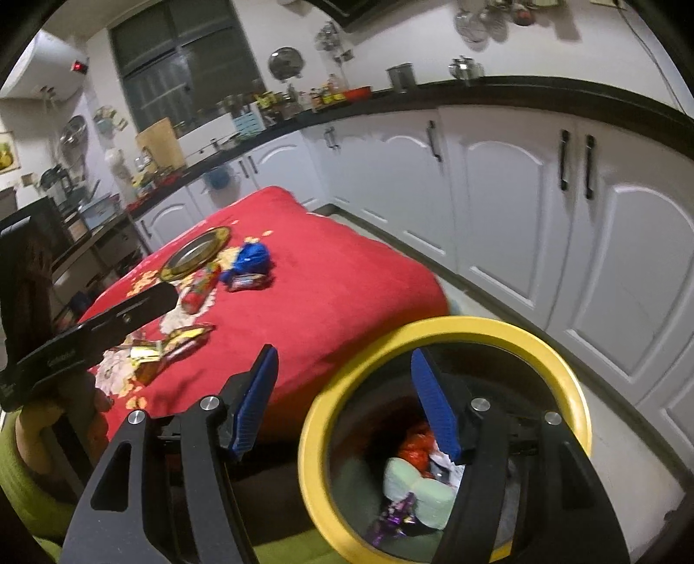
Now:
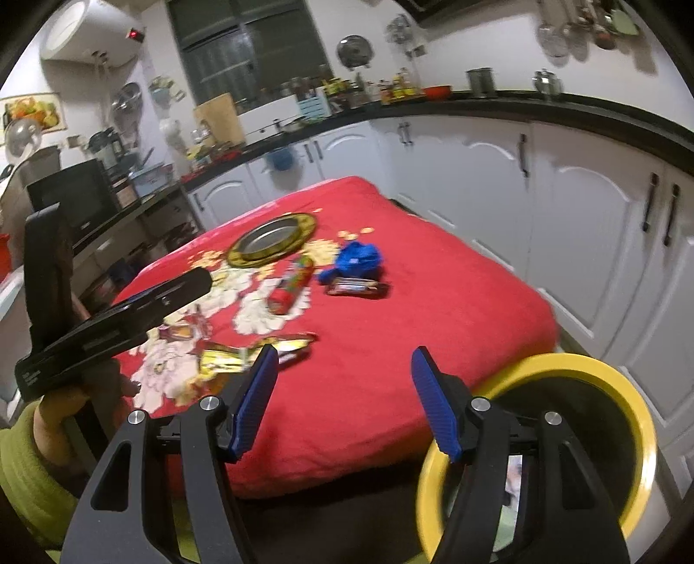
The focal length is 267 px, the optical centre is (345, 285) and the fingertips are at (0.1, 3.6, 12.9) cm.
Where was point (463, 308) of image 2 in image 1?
[330, 286]
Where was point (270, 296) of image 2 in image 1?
[183, 300]
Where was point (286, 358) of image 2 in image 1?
[188, 345]
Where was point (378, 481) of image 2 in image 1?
[283, 453]
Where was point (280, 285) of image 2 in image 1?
[192, 289]
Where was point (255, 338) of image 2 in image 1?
[170, 333]
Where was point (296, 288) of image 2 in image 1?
[204, 290]
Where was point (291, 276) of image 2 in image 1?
[200, 281]
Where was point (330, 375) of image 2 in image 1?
[220, 354]
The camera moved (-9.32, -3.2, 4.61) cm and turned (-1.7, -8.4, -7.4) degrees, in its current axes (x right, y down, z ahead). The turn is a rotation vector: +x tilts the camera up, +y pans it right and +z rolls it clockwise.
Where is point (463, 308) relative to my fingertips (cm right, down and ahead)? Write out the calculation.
Same point in image 1: (330, 286)
Lens distortion: too large to triangulate
Depth by eye ≈ 25.6 cm
Right of the camera ≈ 12.1 cm
Down from the camera ≈ 2.4 cm
From the fingertips = (right, down, depth) - fingertips = (12.1, 2.4, 25.6) - (0.1, 3.6, 12.9) = (12.0, -1.2, 12.7) cm
Between the fingers? no
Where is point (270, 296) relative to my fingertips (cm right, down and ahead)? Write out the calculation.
Same point in image 1: (183, 300)
Lens distortion: too large to triangulate
Depth by eye ≈ 33.3 cm
Right of the camera ≈ -9.7 cm
Down from the camera ≈ 1.5 cm
From the fingertips = (right, down, depth) - fingertips = (-9.7, 1.5, 33.3) - (0.1, 3.6, 12.9) = (-9.8, -2.1, 20.4) cm
Between the fingers? no
